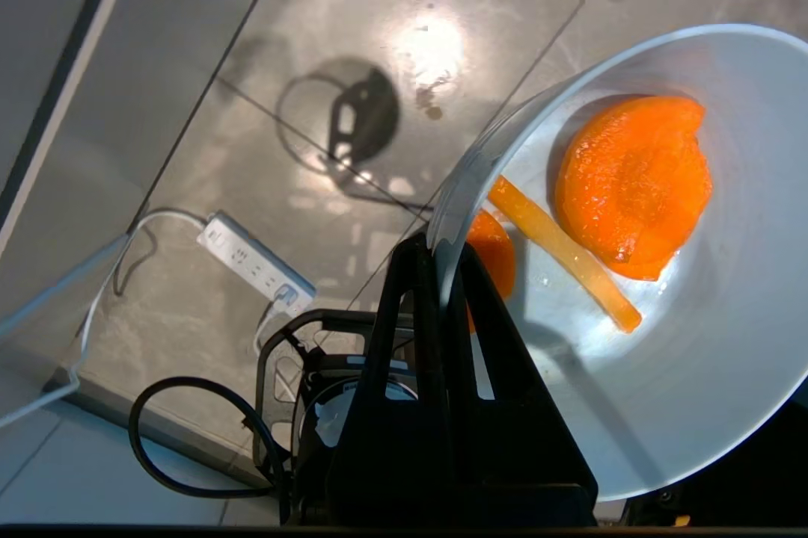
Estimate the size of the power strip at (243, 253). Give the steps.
Real size ≈ 21.2 cm
Edges: (207, 223), (307, 307)
Size in pixels = sqrt((307 - 207)^2 + (307 - 223)^2) = 131 px
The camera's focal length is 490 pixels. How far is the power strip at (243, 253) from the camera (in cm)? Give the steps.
Distance = focal length * real size / size in pixels = 490 * 21.2 / 131 = 79.3 cm
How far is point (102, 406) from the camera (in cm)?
95.2
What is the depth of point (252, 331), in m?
0.891
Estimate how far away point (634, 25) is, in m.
0.706
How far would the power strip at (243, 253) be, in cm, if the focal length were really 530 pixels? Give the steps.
Distance = focal length * real size / size in pixels = 530 * 21.2 / 131 = 85.8 cm
